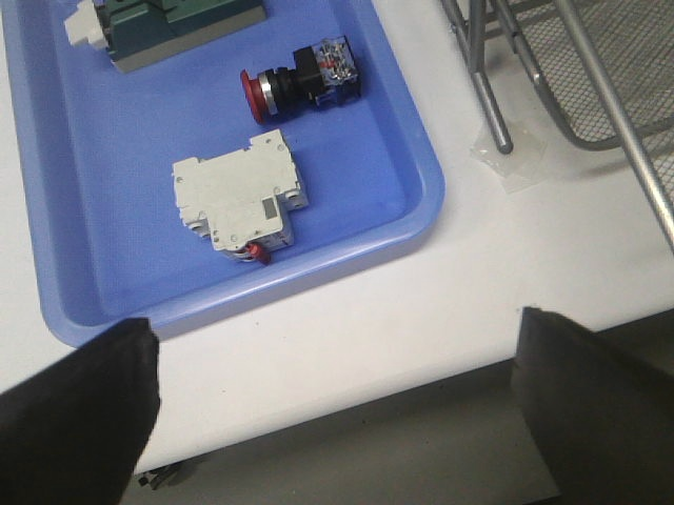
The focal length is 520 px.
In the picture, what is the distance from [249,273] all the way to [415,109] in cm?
14.4

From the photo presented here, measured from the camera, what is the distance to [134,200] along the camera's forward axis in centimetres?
36.3

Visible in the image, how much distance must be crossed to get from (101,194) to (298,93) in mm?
157

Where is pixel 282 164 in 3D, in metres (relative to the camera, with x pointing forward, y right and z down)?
(0.317, -0.034, -0.040)

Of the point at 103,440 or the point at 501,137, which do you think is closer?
the point at 103,440

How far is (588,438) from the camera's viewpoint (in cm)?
7.9

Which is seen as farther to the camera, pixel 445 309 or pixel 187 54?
pixel 187 54

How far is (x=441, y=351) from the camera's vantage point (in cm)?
31.0

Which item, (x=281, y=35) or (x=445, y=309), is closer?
(x=445, y=309)

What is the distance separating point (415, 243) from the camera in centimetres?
32.9

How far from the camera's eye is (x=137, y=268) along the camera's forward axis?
0.348m

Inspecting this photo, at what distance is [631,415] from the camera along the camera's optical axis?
0.230 ft

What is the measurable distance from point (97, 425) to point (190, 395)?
265 mm

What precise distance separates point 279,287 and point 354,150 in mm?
106

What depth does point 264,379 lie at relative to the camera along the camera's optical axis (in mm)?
319

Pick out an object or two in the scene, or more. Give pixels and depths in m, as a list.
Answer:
- white block (237,199): 0.314 m
- blue tray (422,199): 0.307 m
- green block (179,25): 0.369 m
- button (300,80): 0.341 m
- rack leg (490,100): 0.332 m

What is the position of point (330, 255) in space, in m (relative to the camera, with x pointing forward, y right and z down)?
(0.306, -0.005, 0.015)

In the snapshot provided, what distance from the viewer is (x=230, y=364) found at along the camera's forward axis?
0.325 metres
